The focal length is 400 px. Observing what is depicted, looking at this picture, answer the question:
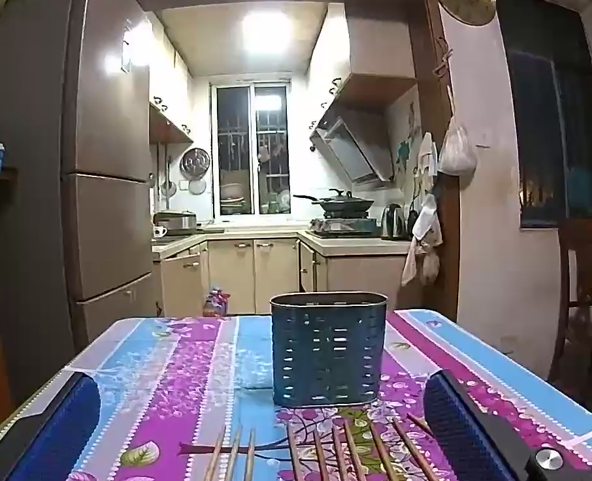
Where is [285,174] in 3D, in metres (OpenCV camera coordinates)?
(-0.096, -0.652, 3.972)

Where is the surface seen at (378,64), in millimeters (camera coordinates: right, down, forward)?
(441, -909, 1918)

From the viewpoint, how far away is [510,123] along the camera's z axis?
170.7cm

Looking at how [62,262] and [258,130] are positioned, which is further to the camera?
[258,130]

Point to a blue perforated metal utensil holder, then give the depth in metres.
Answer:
(329, 351), 0.491 metres

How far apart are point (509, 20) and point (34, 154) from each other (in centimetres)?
230.7

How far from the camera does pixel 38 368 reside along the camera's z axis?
0.968 m

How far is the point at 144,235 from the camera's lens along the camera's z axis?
1.404 m

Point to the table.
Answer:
[143,354]

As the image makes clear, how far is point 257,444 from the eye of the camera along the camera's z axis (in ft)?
1.341

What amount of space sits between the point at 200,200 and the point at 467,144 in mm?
2690

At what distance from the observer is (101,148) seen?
1.075 m

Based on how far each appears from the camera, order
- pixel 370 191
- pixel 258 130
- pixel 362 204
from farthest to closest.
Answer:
1. pixel 258 130
2. pixel 370 191
3. pixel 362 204

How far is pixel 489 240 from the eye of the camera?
1.722 meters

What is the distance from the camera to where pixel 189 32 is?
2.634m

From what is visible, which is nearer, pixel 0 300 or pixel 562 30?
pixel 0 300

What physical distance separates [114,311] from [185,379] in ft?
2.202

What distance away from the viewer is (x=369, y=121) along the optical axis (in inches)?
100.84

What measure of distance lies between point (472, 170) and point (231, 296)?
234.4 centimetres
